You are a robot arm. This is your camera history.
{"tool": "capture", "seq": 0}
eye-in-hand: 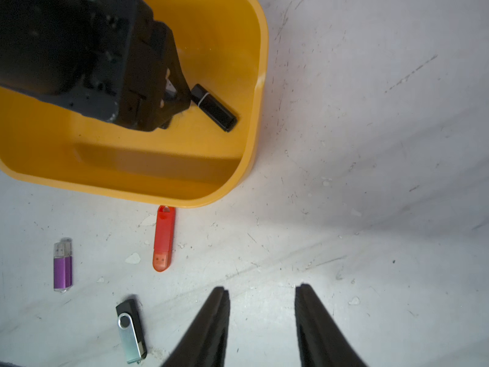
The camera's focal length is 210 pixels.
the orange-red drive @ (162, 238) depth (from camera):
0.220 m
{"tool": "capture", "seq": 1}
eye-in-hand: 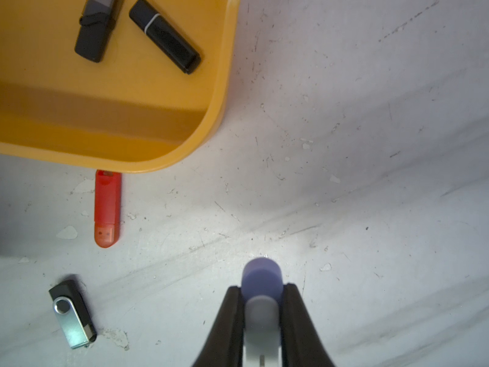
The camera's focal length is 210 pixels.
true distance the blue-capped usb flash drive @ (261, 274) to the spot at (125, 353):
0.198 m
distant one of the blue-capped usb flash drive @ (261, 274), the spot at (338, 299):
the spot at (338, 299)
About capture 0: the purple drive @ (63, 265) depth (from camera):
0.249 m
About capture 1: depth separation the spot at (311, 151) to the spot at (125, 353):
0.031 m
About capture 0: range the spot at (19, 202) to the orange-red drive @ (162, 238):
0.210 m
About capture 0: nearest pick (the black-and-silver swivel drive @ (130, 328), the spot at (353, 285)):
the spot at (353, 285)
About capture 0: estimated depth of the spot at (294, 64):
0.205 m
